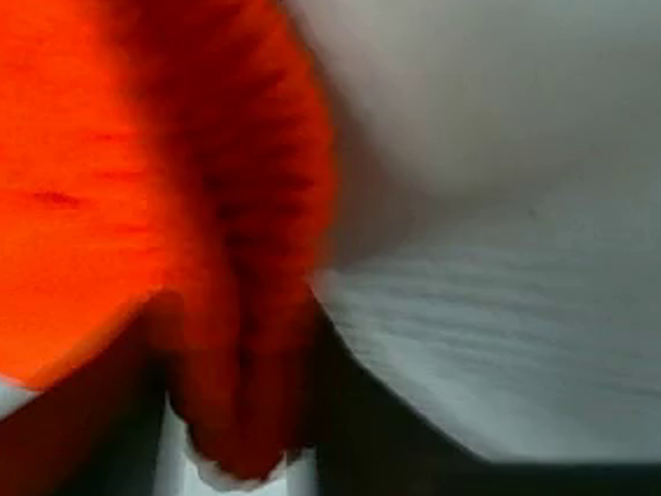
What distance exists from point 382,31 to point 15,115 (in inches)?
2.48

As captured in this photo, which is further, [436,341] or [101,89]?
[436,341]

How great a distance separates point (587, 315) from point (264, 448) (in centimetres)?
4.7

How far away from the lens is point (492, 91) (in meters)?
0.107

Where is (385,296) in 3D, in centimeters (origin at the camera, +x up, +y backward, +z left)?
(-0.8, -14.5, -0.8)

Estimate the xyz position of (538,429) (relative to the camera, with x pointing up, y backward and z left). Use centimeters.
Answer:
(-2.9, -14.9, -3.3)

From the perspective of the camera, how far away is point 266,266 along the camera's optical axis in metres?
0.126

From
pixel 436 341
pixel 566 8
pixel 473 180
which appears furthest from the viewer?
pixel 436 341

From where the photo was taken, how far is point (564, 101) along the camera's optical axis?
102 mm

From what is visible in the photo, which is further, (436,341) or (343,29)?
(436,341)

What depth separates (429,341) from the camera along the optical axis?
0.147 meters

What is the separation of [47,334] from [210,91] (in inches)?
3.66

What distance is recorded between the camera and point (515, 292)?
12.9 cm

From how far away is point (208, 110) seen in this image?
0.388 feet

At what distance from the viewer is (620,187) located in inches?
4.21

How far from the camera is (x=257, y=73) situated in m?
0.115

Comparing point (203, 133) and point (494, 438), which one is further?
point (494, 438)

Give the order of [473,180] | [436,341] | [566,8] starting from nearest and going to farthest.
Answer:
[566,8]
[473,180]
[436,341]

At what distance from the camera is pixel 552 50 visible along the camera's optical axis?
0.323 ft

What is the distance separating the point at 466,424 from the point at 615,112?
74 mm

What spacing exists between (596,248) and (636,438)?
0.037 metres

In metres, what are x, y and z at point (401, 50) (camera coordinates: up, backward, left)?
(0.024, -0.109, -0.008)

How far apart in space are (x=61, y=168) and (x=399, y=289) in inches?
2.23
